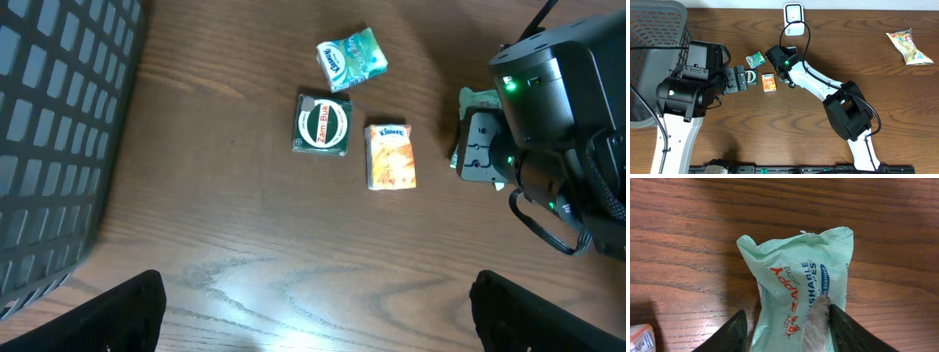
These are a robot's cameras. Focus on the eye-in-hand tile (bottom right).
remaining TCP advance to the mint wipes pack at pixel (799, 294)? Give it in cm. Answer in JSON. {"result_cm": 0.7}
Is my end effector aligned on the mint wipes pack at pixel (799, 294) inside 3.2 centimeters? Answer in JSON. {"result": true}
